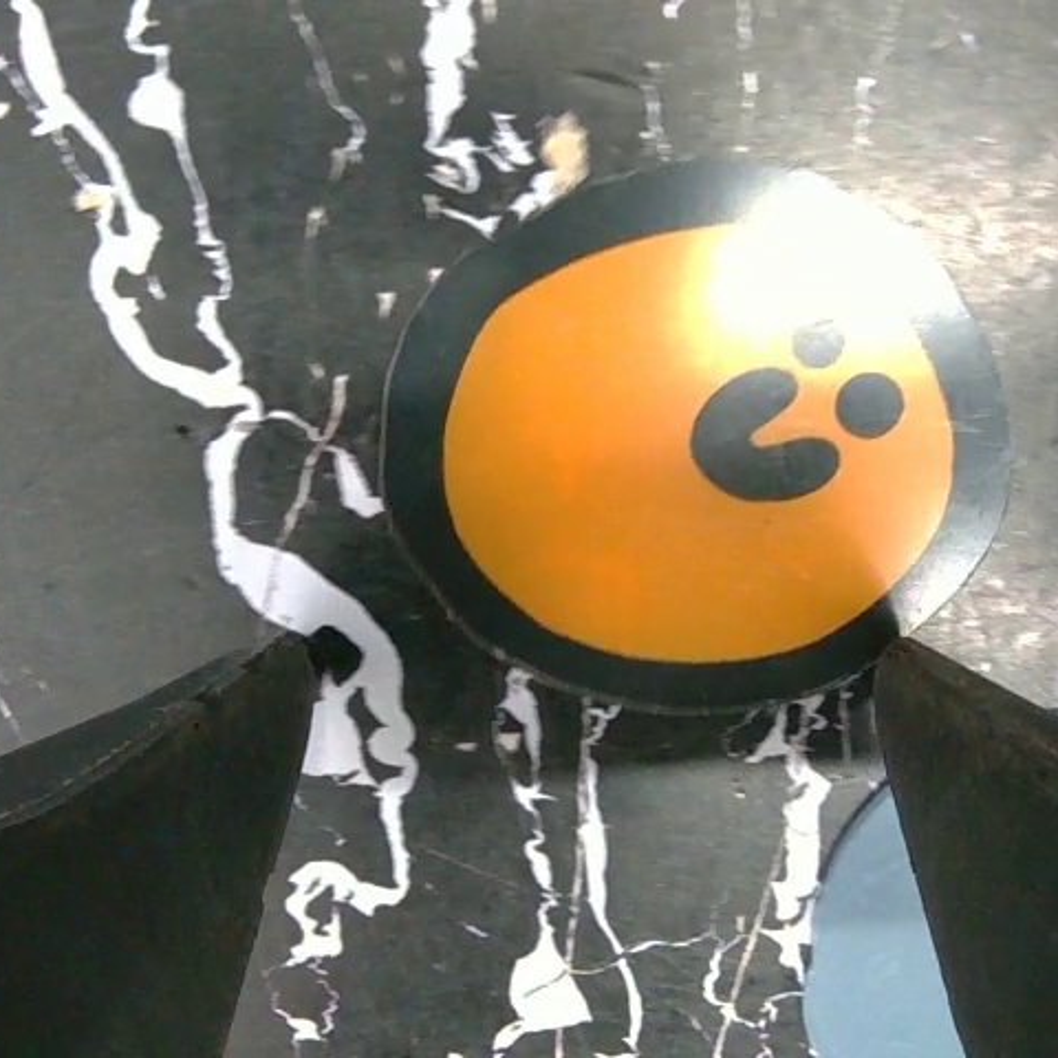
[request] Suppose the grey-blue coaster @ (878, 1015) gets nudged to the left in the picture; would it end up more centred?
[reply] yes
[request] Swinging the camera right or left: which one points it more at the orange coaster @ (695, 430)?
[reply] right
[request] From which side should air be blown at the grey-blue coaster @ (878, 1015) to move it toward the photo's middle, right or left?
[reply] right
[request] Suppose the orange coaster @ (695, 430) gets nudged to the left in the picture; would it end up more centred?
[reply] yes
